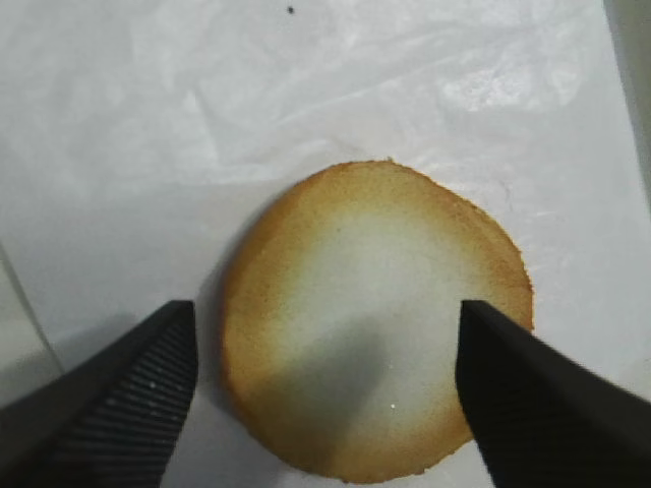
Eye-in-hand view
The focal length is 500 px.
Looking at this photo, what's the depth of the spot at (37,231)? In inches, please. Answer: 5 inches
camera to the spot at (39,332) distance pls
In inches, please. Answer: 6 inches
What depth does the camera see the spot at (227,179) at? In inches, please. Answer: 6 inches
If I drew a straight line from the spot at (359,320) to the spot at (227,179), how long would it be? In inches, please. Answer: 2 inches
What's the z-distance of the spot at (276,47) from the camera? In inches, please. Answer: 6 inches
